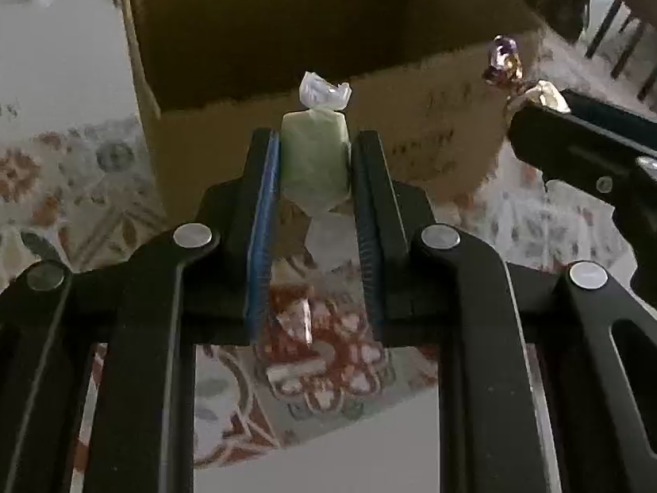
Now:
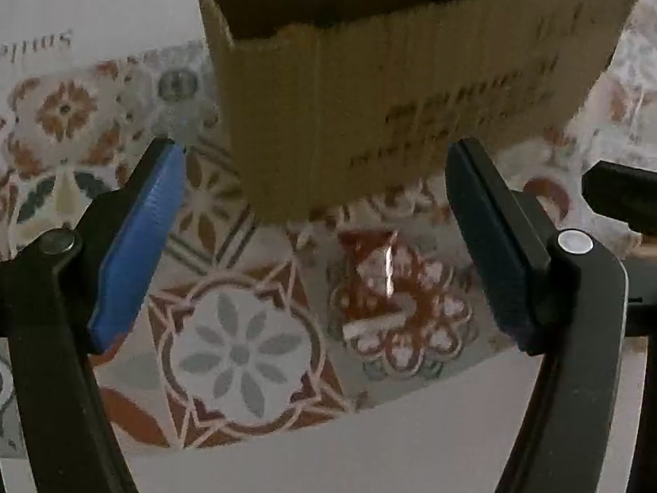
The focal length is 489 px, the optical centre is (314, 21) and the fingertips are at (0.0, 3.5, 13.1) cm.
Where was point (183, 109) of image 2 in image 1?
[120, 178]
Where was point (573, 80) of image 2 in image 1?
[474, 150]
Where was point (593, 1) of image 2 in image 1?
[483, 77]
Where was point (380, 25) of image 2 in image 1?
[292, 99]
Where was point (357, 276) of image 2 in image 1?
[278, 326]
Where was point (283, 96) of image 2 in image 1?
[201, 161]
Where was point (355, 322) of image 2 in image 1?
[277, 366]
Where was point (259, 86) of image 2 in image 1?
[180, 152]
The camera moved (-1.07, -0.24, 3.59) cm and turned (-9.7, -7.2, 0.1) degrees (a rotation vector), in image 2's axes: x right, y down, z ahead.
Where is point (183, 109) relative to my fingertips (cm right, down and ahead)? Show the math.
Match in image 1: (120, 178)
Lens distortion: too large to triangulate
Depth: about 33.2 cm
Right of the camera: about -9.2 cm
Down from the camera: about 6.2 cm
Offset = (right, down, depth) - fingertips = (-9.2, 6.2, 33.2) - (0.0, 3.5, 13.1) = (-9.2, 2.7, 20.1) cm
If I closed now, would that point be between the fingertips? no
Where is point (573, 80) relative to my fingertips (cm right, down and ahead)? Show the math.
Match in image 1: (474, 150)
Lens distortion: too large to triangulate
Depth: about 26.3 cm
Right of the camera: about 15.5 cm
Down from the camera: about 3.5 cm
Offset = (right, down, depth) - fingertips = (15.5, 3.5, 26.3) - (0.0, 3.5, 13.1) = (15.5, 0.0, 13.2) cm
If I closed now, would that point be between the fingertips? no
